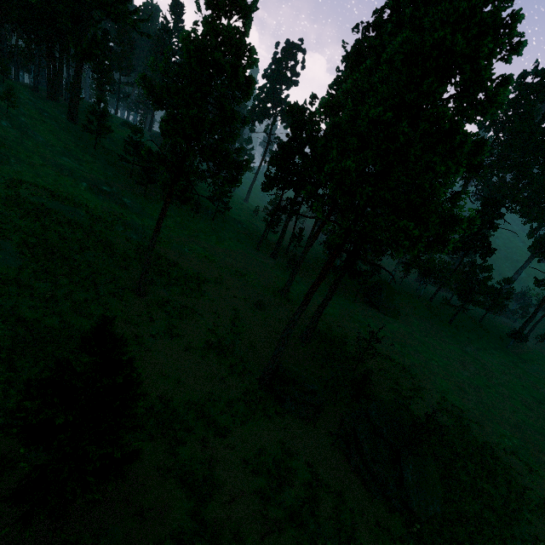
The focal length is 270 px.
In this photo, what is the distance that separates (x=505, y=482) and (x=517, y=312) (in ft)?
210

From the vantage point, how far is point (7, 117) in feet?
114

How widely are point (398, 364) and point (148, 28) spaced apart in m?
108

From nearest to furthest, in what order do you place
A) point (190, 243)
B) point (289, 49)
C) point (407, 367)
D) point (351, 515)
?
point (351, 515) < point (407, 367) < point (190, 243) < point (289, 49)

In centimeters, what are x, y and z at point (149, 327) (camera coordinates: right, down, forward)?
(-1008, 450, 2233)

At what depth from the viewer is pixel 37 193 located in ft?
91.4

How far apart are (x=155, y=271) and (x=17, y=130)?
27.2 metres

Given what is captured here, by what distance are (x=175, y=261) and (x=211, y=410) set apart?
19.9 m

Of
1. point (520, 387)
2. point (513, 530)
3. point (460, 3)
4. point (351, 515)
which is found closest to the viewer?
point (460, 3)

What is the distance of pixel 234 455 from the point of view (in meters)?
16.3

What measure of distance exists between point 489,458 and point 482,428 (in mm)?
4658

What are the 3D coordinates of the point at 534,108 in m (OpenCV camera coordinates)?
(60.45, -37.84, 62.91)

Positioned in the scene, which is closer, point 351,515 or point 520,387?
point 351,515

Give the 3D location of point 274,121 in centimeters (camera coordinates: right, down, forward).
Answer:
(53, -3755, 6769)

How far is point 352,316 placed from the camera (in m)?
43.5

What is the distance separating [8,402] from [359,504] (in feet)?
67.0

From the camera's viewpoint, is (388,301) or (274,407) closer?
(274,407)

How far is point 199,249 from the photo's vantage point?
3991 centimetres

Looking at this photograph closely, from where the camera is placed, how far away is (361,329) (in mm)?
40375

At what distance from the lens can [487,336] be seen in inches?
2270

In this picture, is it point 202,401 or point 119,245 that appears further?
point 119,245

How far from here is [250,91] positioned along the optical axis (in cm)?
1905

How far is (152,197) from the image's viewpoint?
44.8 meters
